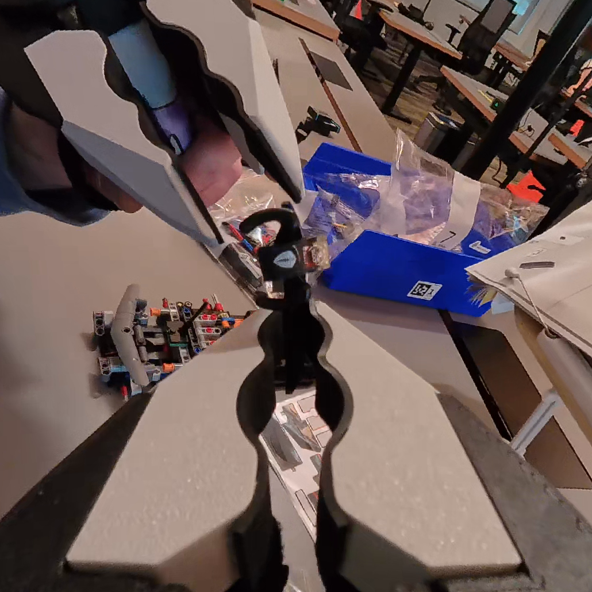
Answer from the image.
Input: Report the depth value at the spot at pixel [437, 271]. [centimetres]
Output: Around 60.7 cm.
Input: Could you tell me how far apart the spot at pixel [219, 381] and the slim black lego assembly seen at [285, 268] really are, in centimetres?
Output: Around 3.0 cm.
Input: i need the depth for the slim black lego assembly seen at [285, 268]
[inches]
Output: Around 4.2 in.
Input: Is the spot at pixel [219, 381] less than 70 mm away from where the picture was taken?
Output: Nope.
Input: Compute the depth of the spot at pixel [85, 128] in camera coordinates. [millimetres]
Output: Around 151 mm.
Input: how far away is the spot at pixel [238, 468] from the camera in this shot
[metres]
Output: Around 0.074 m.
